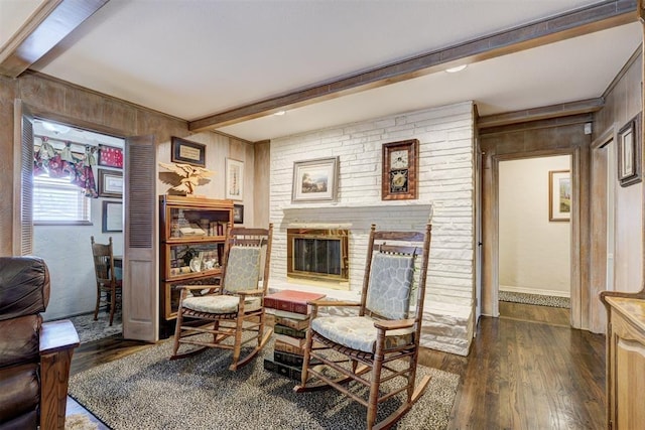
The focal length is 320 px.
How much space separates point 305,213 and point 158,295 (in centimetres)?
198

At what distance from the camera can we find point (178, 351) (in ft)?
9.55

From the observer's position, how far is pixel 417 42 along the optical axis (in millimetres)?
2135

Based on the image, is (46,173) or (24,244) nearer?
(24,244)

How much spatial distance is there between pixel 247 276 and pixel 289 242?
4.47 feet

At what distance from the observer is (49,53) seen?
226 cm

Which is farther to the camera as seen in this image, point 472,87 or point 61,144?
point 61,144

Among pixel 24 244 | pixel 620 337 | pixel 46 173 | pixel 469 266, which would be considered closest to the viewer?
pixel 620 337

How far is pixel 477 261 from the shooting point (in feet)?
12.0

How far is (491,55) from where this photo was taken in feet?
6.82

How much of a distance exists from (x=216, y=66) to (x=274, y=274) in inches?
113

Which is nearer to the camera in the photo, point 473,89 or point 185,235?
point 473,89

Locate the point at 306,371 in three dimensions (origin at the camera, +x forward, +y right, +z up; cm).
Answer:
(216, -11, -107)

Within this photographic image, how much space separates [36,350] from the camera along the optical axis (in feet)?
5.42

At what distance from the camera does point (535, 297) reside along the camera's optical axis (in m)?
5.04

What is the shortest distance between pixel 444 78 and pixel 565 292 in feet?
14.6

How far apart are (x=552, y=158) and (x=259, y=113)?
15.8 ft

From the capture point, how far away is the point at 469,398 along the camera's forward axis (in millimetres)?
2176

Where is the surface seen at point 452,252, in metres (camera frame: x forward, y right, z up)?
(3.20, 1.31, -0.38)

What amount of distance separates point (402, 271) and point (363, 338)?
579mm

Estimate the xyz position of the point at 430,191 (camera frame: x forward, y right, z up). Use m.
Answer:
(3.34, 1.14, 0.24)

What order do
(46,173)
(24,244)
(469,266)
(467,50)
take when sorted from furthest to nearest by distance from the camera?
1. (46,173)
2. (469,266)
3. (24,244)
4. (467,50)

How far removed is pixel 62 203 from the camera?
4.14 m
